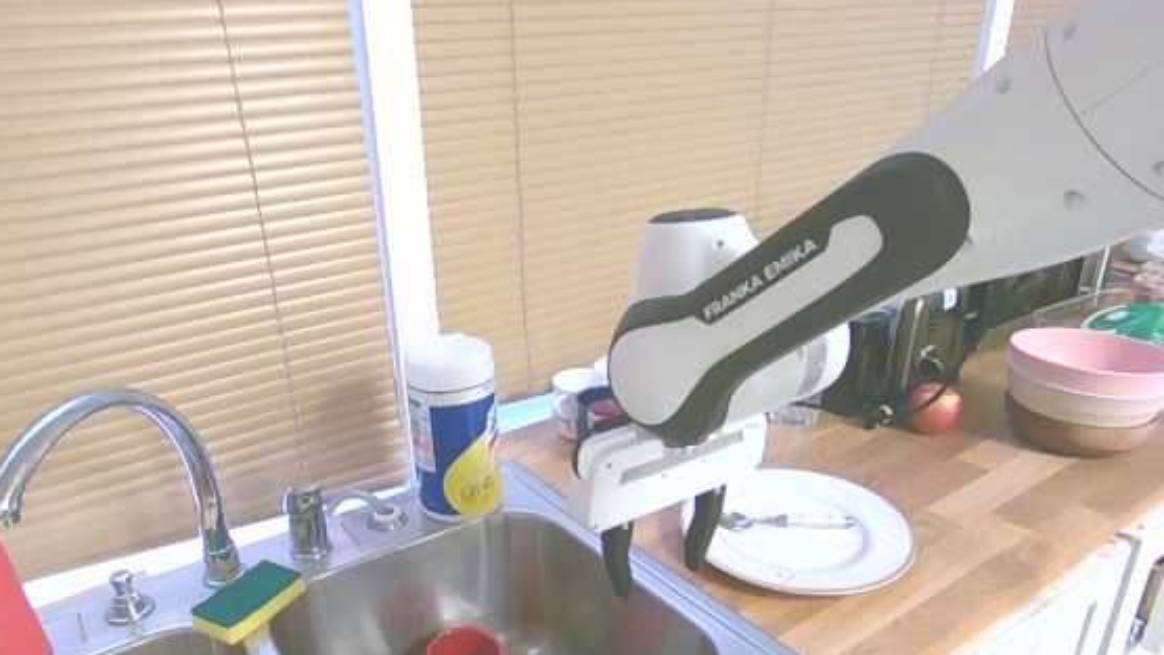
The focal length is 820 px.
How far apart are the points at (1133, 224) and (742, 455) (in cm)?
39.8
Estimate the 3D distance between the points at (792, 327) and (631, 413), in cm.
13.5
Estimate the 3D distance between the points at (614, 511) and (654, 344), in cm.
21.0
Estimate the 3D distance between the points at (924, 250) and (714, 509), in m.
0.411
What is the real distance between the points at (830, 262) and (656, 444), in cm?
28.1
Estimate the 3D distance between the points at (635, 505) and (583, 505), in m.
0.050
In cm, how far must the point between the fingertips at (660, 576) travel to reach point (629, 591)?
4.9
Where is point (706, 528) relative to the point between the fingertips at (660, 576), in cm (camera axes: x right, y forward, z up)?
4.1, -1.0, 4.7
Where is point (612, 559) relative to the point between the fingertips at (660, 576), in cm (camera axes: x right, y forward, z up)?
-5.1, -3.4, 2.3
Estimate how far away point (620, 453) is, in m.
0.671
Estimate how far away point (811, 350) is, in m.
0.557
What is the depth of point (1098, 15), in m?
0.358
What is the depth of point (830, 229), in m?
0.429
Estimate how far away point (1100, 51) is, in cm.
35.3
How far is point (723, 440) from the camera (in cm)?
73.3
